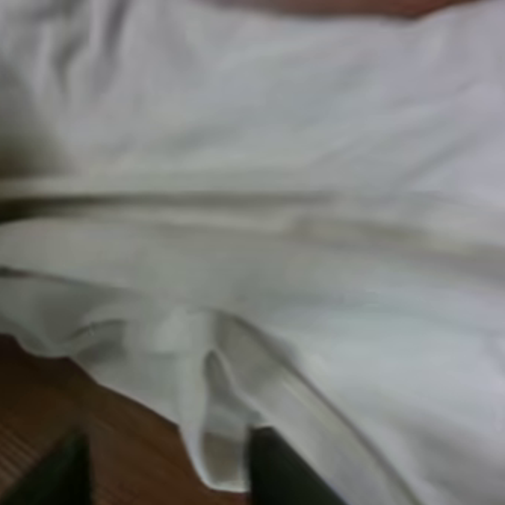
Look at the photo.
How far is the cream-white garment at 312,216 from the end of the gripper fingers? Spell it out.
Seventy-one millimetres
